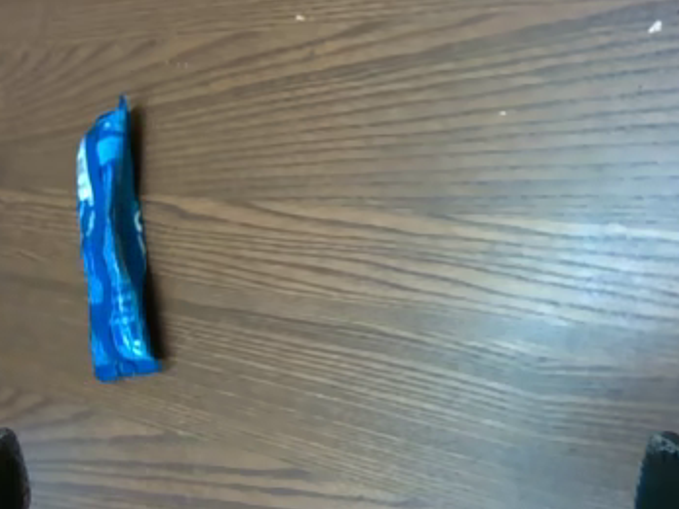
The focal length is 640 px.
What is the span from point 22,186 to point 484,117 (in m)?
0.387

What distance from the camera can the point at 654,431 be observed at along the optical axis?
1.028 ft

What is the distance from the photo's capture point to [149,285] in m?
0.456

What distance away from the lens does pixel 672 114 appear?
0.320 m

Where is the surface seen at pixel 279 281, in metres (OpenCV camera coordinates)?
(-0.039, 0.017, 0.411)

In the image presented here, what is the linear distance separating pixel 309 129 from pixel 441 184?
98mm

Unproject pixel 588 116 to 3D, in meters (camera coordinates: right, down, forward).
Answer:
(0.133, -0.074, 0.338)

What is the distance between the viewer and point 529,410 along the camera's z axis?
339 millimetres

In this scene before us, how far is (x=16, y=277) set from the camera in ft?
1.702

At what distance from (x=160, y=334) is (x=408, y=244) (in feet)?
0.633

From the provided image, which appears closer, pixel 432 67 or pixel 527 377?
pixel 527 377

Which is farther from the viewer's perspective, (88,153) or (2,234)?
(2,234)

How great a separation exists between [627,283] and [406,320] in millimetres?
120

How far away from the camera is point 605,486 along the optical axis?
1.053 ft

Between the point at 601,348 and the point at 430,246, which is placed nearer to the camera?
the point at 601,348

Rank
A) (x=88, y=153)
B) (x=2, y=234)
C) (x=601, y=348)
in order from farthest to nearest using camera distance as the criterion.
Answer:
(x=2, y=234)
(x=88, y=153)
(x=601, y=348)

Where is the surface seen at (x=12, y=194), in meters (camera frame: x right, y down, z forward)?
(-0.278, -0.051, 0.529)

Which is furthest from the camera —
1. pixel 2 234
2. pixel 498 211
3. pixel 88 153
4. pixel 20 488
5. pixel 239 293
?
pixel 2 234

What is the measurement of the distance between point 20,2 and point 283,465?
1.508 feet

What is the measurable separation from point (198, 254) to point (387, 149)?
15.3 cm

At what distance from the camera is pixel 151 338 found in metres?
0.452

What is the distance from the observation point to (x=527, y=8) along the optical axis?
14.02 inches

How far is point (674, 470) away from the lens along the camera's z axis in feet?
0.284
